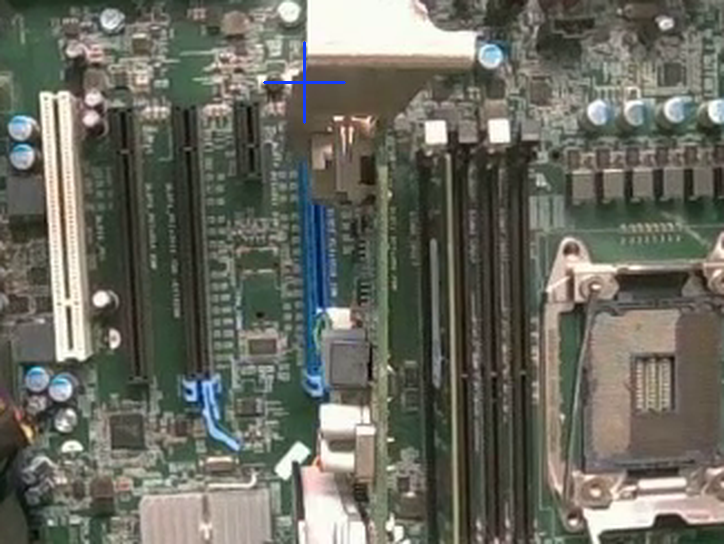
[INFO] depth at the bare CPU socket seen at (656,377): 12 inches
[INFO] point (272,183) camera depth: 12 inches
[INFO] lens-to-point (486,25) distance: 12 inches
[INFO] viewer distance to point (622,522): 12 inches
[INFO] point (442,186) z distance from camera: 11 inches
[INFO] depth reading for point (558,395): 12 inches
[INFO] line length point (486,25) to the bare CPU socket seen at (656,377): 5 inches
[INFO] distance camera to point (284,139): 12 inches
